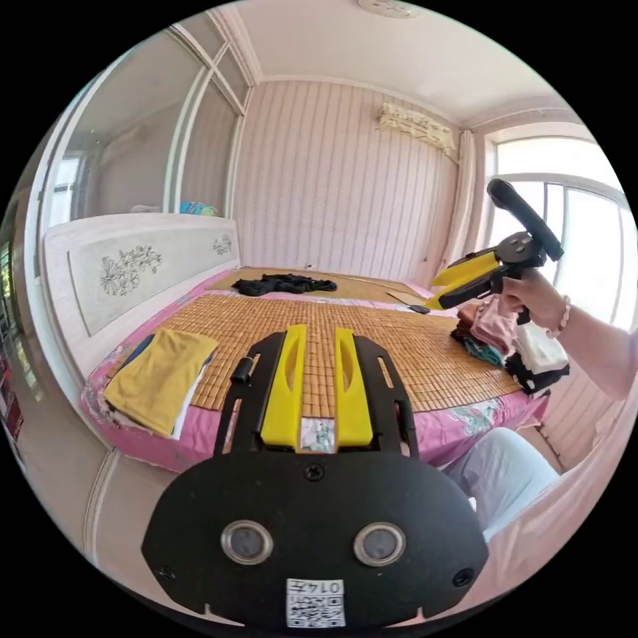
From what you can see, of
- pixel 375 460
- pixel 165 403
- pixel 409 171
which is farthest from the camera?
pixel 409 171

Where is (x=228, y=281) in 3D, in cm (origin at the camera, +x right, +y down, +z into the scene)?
(-94.3, -44.6, 174.1)

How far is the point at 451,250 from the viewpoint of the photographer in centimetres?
240.2

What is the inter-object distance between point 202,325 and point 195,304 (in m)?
0.35

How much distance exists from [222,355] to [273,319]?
42.0 cm

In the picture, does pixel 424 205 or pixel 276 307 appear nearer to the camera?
pixel 276 307

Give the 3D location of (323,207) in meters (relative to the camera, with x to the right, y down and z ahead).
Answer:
(0.042, -1.591, 2.232)

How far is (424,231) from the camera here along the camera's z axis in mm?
2446

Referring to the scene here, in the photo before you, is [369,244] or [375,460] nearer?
[375,460]

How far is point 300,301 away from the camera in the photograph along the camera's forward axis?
145.1 cm

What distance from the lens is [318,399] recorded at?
61.7cm

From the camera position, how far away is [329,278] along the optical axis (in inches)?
89.57

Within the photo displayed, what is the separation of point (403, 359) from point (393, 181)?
256.5 cm

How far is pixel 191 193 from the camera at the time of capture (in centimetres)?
181.2

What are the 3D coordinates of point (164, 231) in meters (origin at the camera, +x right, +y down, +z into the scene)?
(-1.065, -0.637, 0.907)

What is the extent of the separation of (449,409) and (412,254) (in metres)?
2.66

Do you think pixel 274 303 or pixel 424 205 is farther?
pixel 424 205

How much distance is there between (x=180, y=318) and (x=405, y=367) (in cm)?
130.5

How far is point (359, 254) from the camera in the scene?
2.58 meters

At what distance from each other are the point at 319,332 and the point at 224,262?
168.2 cm

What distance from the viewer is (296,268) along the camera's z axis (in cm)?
262.7

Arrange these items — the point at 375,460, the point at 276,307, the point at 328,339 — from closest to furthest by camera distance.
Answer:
the point at 375,460 → the point at 328,339 → the point at 276,307

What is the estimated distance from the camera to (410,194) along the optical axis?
2.16m
